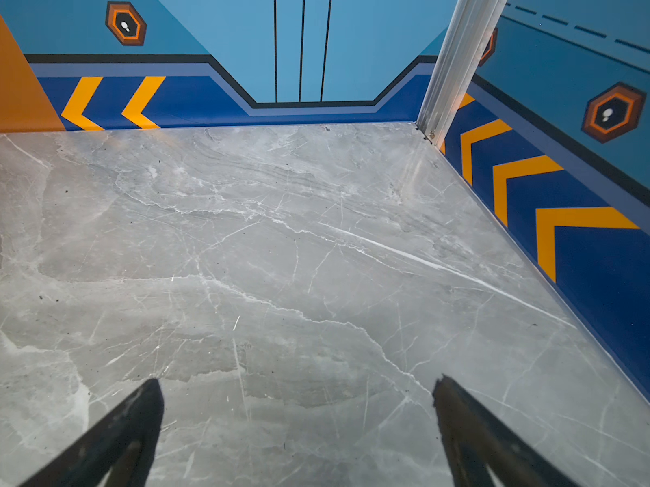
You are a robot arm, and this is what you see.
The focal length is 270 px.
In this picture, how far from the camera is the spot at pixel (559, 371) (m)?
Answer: 0.22 metres
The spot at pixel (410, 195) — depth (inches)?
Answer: 13 inches
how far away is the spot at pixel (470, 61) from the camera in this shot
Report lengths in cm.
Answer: 41 centimetres
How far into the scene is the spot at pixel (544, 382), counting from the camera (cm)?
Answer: 22 centimetres
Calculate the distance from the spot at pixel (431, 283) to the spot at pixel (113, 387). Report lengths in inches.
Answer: 10 inches
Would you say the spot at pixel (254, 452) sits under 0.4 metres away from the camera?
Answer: Yes
